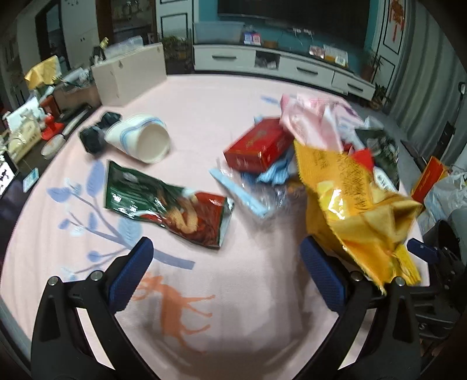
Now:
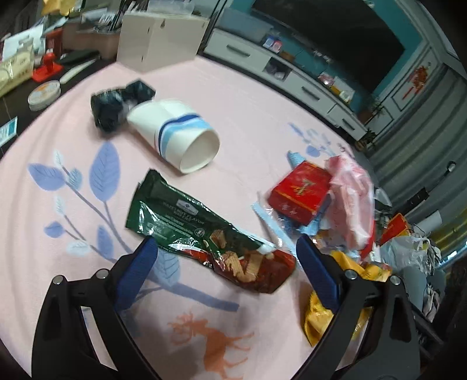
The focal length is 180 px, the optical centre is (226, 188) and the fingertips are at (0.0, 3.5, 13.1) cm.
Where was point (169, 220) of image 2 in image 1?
[130, 194]
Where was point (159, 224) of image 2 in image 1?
[124, 199]
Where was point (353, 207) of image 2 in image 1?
[305, 133]
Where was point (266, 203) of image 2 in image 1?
[226, 167]
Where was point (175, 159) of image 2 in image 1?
[135, 154]
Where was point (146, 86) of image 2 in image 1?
[113, 113]
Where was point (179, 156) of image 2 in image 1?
[135, 150]
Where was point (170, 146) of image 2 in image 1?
[129, 146]
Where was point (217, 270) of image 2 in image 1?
[167, 228]
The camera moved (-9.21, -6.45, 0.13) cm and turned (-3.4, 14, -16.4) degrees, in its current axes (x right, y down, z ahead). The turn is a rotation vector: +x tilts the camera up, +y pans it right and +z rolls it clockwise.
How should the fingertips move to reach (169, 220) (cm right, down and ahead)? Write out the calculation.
In image 1: (130, 194)
Lens distortion: too large to triangulate
Depth: about 14.3 cm
Right of the camera: about -4.8 cm
Down from the camera: about 2.7 cm
Offset = (right, down, depth) - fingertips = (-4.8, 2.7, 14.3) - (0.0, 3.5, 13.1) = (-4.8, -0.8, 1.2) cm
Between the fingers? maybe
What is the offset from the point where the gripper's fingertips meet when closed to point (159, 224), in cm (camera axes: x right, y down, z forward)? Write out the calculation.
In image 1: (124, 199)
Lens distortion: too large to triangulate
Depth: about 14.0 cm
Right of the camera: about -5.6 cm
Down from the camera: about 3.0 cm
Offset = (right, down, depth) - fingertips = (-5.6, 3.0, 14.0) - (0.0, 3.5, 13.1) = (-5.6, -0.5, 0.9) cm
Between the fingers? no
